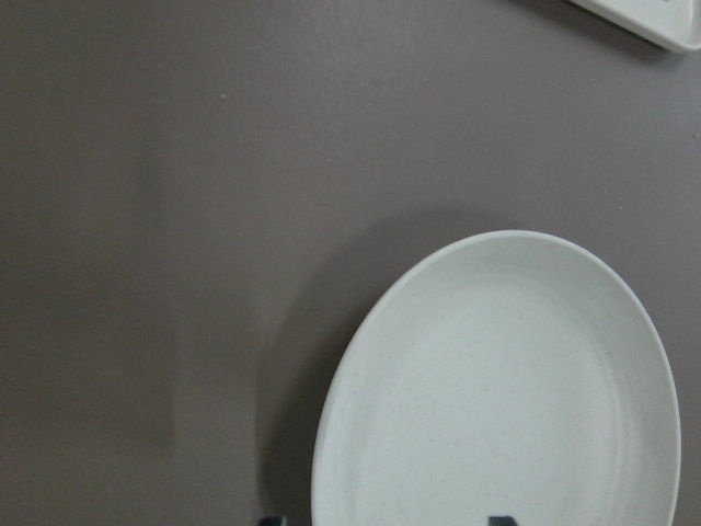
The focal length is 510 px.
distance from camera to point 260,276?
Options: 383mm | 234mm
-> 234mm
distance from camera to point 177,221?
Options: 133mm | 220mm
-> 220mm
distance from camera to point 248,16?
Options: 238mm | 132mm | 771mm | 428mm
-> 238mm
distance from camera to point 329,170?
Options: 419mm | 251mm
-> 251mm
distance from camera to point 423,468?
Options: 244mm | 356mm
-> 244mm
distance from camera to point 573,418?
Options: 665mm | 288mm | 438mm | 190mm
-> 288mm
